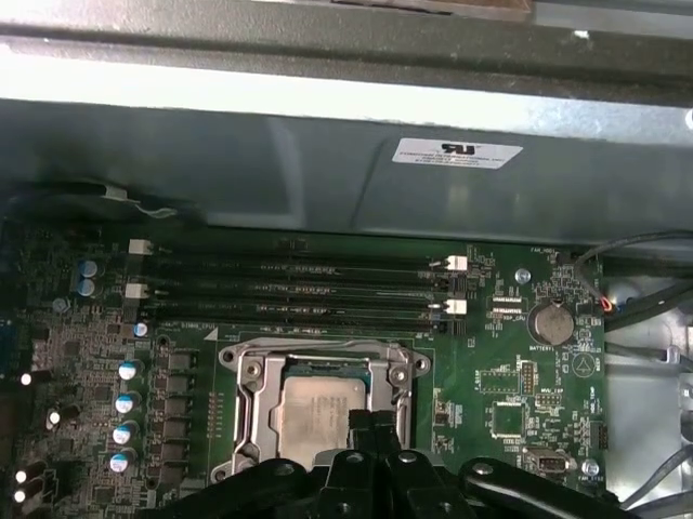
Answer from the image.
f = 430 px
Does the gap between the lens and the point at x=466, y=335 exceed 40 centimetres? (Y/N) N.
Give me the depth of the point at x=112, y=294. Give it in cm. 20.7
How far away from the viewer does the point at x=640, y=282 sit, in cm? 23.9
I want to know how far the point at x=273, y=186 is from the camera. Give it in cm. 15.5
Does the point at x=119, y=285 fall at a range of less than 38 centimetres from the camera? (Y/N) Y.
